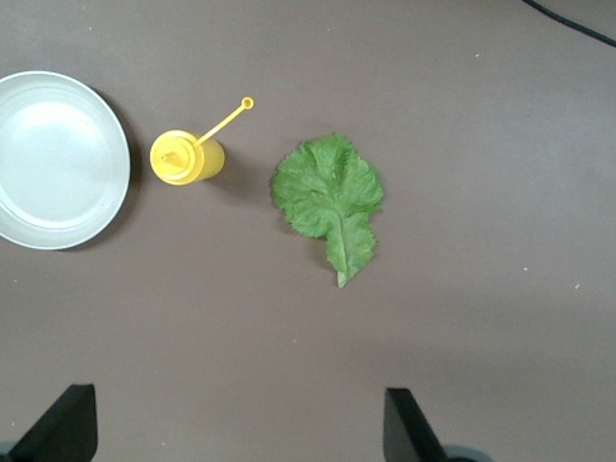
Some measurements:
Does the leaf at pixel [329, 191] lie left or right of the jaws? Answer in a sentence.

The side of the gripper that the leaf at pixel [329, 191] is on is the right.

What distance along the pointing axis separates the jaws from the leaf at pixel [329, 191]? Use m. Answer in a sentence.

The forward offset of the leaf at pixel [329, 191] from the gripper's fingertips along the approach axis is 0.390 metres.

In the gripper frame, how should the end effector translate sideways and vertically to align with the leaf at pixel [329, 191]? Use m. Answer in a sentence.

To center the leaf at pixel [329, 191] on the tool axis, the gripper moves 0.072 metres to the right and 0.046 metres up.

